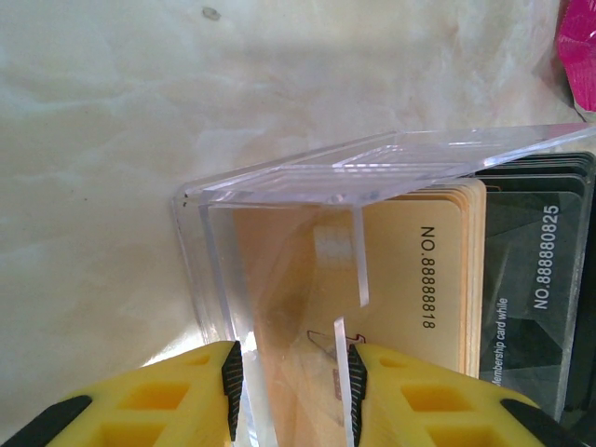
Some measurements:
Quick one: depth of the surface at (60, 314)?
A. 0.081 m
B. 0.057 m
A
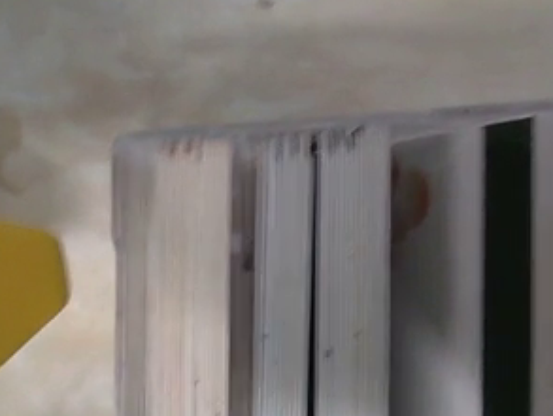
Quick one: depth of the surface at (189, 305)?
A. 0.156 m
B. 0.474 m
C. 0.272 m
A
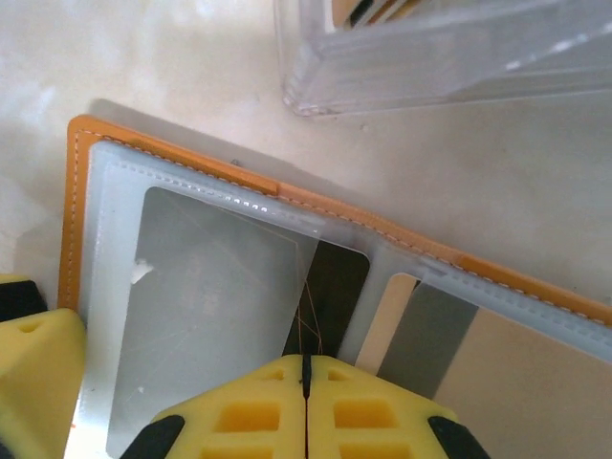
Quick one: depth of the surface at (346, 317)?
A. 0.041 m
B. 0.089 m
B
